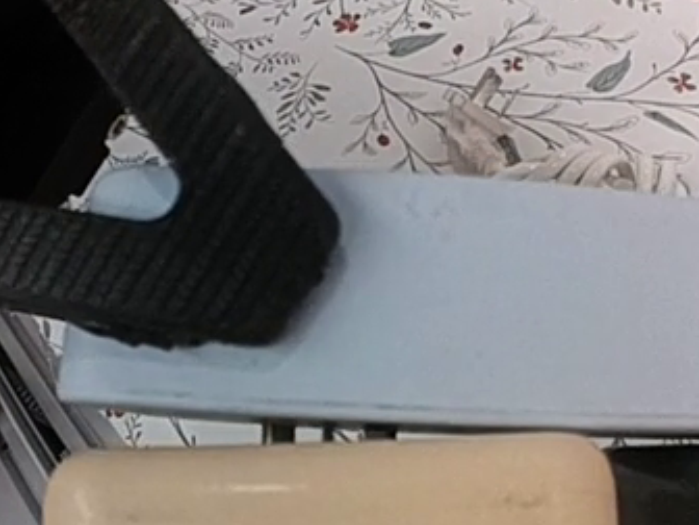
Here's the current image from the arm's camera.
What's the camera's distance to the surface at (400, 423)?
2.6 in from the camera.
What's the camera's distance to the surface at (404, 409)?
2.6 in from the camera.
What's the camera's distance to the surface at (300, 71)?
15.6 in from the camera.
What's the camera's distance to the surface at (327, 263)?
2.6 in from the camera.
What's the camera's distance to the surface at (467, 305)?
2.7 in from the camera.
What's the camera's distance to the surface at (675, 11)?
13.5 in from the camera.
